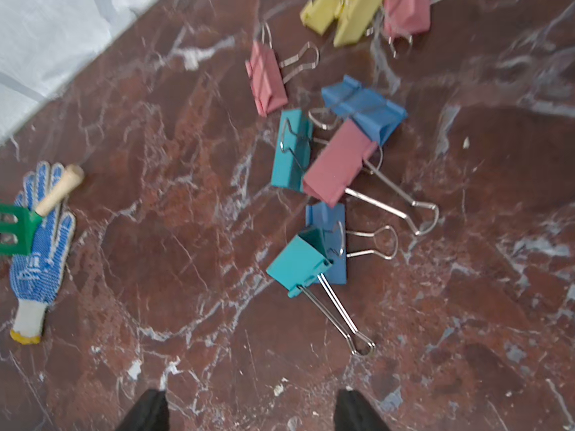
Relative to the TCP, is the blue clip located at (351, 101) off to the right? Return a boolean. true
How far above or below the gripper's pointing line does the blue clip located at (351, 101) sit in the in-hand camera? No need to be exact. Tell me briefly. Offset is 2 inches up.
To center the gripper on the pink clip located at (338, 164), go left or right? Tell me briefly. My answer: right.
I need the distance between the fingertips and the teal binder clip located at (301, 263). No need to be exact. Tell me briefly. It measures 5 inches.
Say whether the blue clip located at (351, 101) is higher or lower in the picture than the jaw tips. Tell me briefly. In the picture, the blue clip located at (351, 101) appears higher than the jaw tips.
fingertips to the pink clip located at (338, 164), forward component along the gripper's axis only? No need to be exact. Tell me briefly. Still 6 inches.
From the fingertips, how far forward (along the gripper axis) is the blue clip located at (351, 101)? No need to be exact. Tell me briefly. Something like 7 inches.
